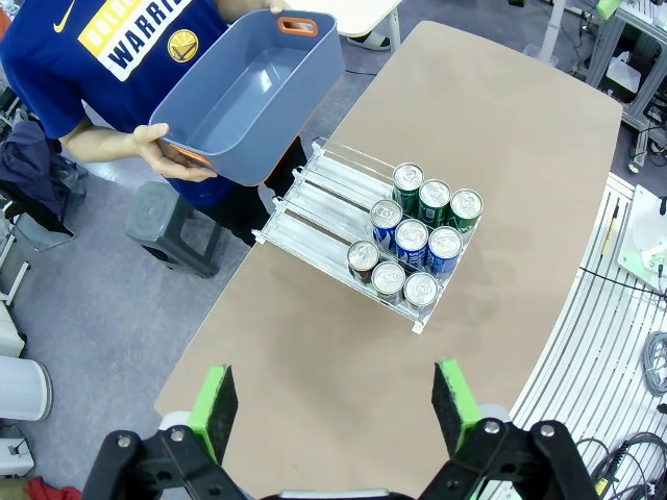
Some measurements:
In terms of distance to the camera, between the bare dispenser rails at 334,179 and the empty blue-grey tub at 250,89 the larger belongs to the bare dispenser rails.
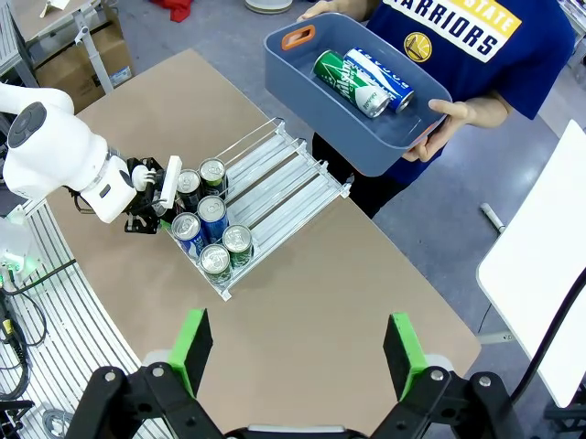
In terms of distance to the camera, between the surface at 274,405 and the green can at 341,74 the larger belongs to the surface at 274,405.
